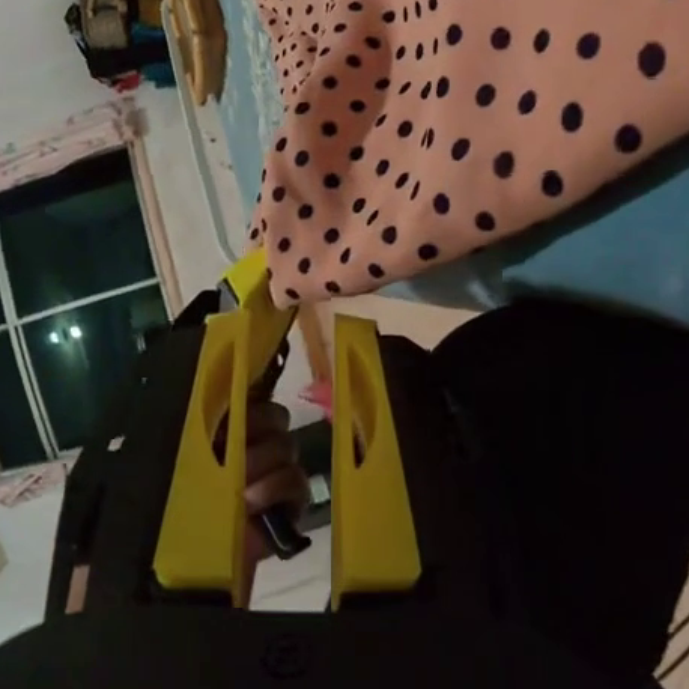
Of the two, the surface at (151, 26) and the surface at (118, 196), the farther is the surface at (118, 196).
Of the two, the surface at (11, 103) and the surface at (48, 441), the farther is the surface at (48, 441).
In camera coordinates, the surface at (97, 382) has a depth of 353 centimeters.
In this image, the depth of the surface at (148, 259) is roughly 349 centimeters.
The surface at (23, 161) appears at a camera distance of 279 centimeters.
The surface at (118, 196) lies at a distance from the surface at (148, 259) of about 66 centimeters.
